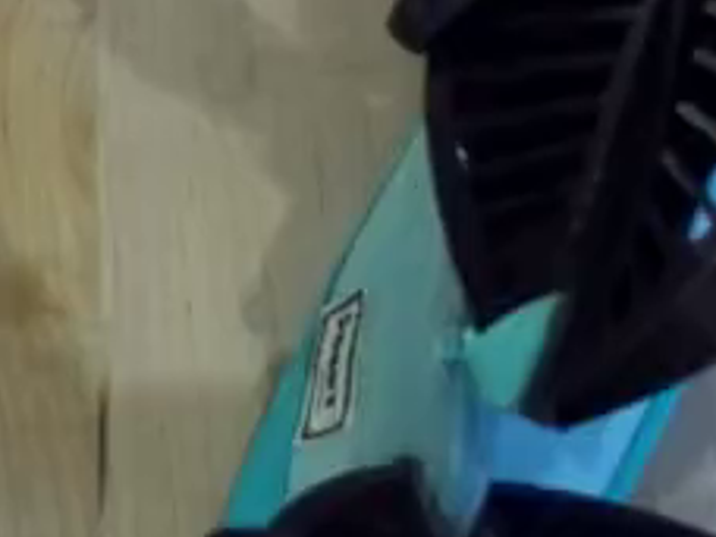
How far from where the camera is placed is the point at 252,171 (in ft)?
1.059

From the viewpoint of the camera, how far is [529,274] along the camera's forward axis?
18.5cm

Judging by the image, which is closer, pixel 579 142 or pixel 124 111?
pixel 579 142

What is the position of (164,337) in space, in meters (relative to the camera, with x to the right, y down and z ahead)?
(-0.049, 0.017, 0.289)

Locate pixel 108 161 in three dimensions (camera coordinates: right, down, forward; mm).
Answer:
(-69, -30, 314)

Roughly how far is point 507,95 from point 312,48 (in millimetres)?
168

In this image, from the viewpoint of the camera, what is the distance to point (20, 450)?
264 mm

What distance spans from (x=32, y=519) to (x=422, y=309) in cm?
10.9

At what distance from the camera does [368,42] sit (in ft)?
1.170

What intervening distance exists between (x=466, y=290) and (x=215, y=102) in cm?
16.1

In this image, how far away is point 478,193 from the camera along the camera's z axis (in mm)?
190

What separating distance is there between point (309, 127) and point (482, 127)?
0.490ft

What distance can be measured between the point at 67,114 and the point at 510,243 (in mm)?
174

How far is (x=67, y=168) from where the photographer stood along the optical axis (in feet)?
1.018

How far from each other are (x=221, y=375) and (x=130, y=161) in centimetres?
7.0

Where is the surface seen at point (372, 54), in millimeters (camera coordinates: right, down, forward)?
(3, -63, 355)

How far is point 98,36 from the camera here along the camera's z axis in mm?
338

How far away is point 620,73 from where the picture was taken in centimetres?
17.4

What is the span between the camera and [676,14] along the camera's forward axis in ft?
0.563
